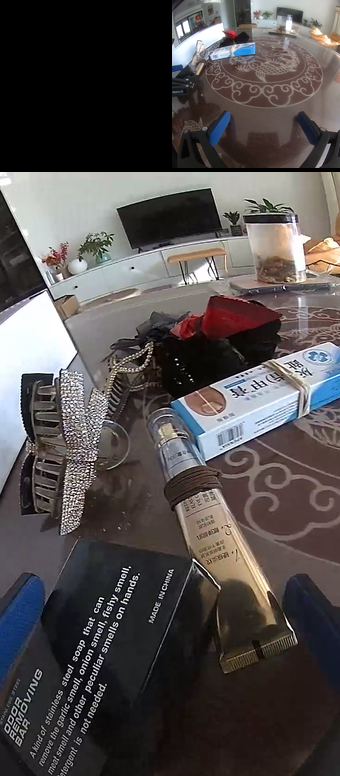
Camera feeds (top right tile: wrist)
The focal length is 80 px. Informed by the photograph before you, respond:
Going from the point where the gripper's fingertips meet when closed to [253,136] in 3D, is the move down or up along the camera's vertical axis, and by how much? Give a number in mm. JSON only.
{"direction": "down", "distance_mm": 27}

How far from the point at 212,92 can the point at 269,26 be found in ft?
9.690

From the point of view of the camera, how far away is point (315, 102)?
0.366 ft

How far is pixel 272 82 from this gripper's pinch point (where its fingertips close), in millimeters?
56

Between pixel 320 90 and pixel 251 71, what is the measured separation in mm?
157

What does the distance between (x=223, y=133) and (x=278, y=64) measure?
0.596ft

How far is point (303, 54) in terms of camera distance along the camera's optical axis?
21.7cm

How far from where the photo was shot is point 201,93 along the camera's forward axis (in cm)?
14.5

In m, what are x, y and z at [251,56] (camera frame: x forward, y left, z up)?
(0.213, 0.014, 0.078)

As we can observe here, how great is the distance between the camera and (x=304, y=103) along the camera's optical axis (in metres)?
0.114

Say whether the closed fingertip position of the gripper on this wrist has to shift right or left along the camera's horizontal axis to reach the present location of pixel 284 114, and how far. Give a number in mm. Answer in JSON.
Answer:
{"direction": "right", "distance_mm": 29}

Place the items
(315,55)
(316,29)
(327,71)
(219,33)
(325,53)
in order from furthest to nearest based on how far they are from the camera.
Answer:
(316,29) > (219,33) > (325,53) > (315,55) > (327,71)

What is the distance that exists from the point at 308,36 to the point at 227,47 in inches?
106.04

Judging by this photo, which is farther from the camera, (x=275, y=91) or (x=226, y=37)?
(x=226, y=37)

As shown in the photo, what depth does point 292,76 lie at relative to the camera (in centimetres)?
15.4

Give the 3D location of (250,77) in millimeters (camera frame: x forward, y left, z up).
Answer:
(160, 12, 13)

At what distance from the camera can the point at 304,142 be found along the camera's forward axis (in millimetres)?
74

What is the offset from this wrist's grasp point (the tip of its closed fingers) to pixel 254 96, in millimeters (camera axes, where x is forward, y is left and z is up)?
(5, 16, 23)

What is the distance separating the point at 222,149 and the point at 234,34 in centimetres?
29.1

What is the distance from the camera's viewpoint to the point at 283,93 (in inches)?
5.13

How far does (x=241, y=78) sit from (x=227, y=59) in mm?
99

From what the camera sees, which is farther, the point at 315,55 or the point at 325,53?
the point at 325,53

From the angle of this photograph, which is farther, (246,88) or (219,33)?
(219,33)

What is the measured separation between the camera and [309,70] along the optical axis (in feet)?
0.546

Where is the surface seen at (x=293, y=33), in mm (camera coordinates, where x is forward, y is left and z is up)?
(362, -213, 307)

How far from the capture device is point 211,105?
0.126 meters

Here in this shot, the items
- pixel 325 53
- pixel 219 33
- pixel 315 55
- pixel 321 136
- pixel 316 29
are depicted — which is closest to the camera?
pixel 321 136
